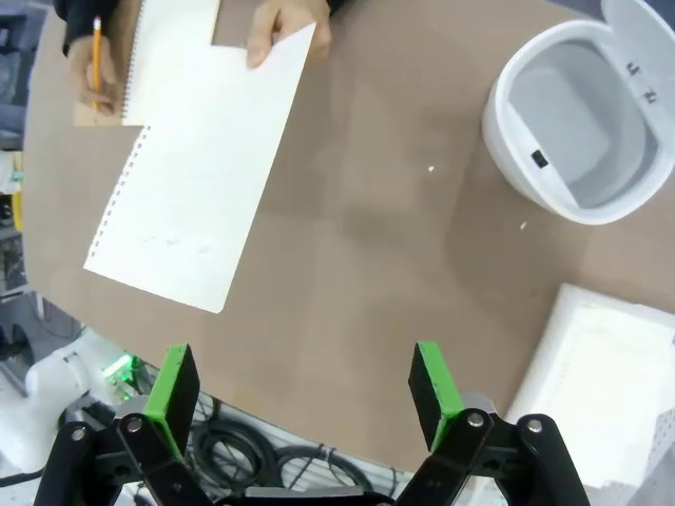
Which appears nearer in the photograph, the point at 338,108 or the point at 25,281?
the point at 338,108

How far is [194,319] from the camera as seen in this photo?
1.655ft

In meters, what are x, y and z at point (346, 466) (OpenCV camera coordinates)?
(0.016, 0.392, 0.665)

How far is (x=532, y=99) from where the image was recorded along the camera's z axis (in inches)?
12.50

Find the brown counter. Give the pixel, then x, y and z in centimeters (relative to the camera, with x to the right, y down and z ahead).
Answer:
(380, 254), at (4.4, -0.8, 40.5)

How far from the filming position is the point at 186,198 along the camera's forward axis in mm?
231

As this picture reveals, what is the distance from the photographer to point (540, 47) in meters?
0.201

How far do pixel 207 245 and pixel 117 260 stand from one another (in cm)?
7.5

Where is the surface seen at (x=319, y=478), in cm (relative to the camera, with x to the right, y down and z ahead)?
(-3.9, 44.1, 69.8)

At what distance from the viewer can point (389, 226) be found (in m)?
0.394

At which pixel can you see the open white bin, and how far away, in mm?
(575, 131), 312 mm

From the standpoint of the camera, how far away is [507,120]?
0.220 m

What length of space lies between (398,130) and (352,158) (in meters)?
0.056

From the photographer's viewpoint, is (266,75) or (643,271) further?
(643,271)

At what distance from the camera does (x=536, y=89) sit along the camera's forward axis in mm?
313

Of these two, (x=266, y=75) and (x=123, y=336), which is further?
(x=123, y=336)

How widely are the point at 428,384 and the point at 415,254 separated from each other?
11.25 inches

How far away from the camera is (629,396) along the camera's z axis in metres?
0.333

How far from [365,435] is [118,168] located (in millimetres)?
510
